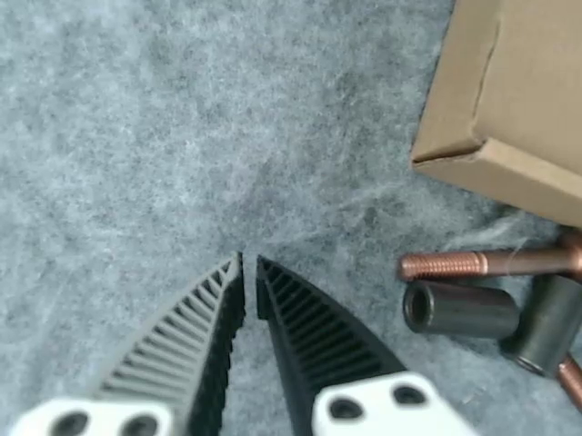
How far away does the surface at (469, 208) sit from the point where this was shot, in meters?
0.151
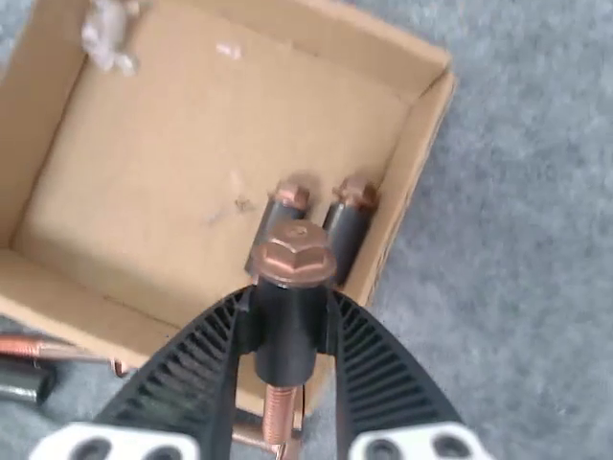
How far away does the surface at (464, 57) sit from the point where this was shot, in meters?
0.214
